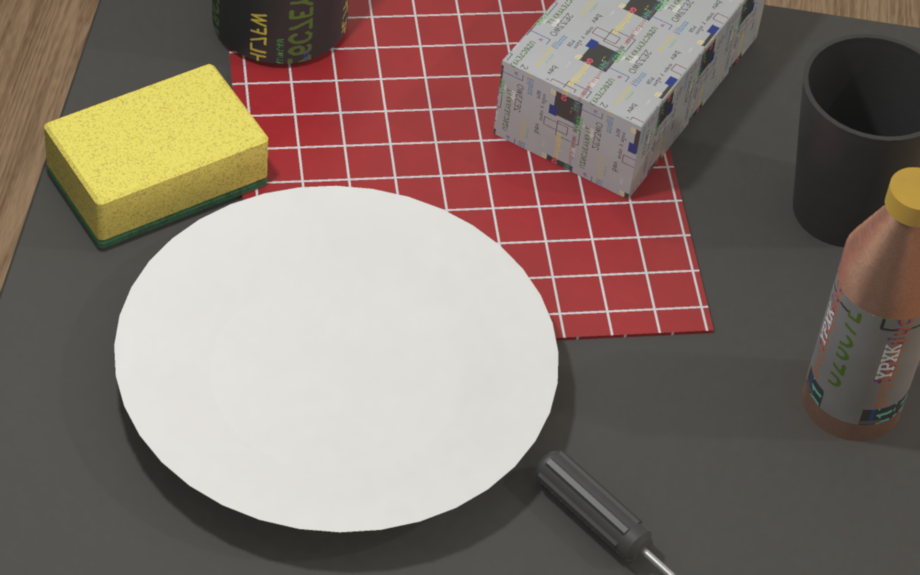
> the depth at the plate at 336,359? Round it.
roughly 1.4 m
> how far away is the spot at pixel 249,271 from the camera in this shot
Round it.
roughly 1.4 m
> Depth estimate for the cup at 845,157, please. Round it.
roughly 1.4 m
